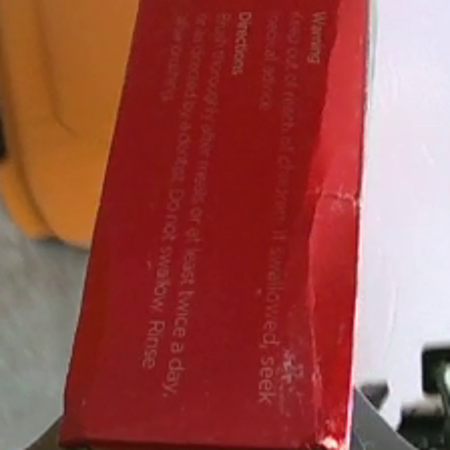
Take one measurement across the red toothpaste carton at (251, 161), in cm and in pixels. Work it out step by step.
Real size ≈ 3.7 cm
Opposite edges: (112, 152), (362, 169)
Size in pixels = √((362 − 112)² + (169 − 152)²) = 251 px
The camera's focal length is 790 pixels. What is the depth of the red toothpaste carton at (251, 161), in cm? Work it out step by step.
Distance = focal length × real size ÷ size in pixels = 790 × 3.7 ÷ 251 = 11.6 cm
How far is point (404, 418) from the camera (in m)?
0.591
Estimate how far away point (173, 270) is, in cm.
10.9
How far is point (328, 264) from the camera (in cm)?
10.9
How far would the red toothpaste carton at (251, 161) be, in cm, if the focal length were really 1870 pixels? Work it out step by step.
Distance = focal length × real size ÷ size in pixels = 1870 × 3.7 ÷ 251 = 27.6 cm
